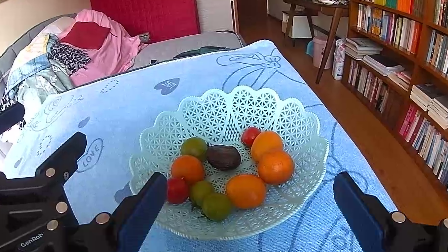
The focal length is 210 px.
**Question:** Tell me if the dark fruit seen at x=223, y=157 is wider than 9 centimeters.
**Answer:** no

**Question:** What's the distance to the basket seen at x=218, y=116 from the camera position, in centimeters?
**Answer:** Depth: 30.1 centimeters.

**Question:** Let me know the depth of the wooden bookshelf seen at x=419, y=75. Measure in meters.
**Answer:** The camera is 0.931 meters from the wooden bookshelf seen at x=419, y=75.

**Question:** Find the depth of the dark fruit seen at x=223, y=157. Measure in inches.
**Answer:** Somewhere near 9.2 inches.

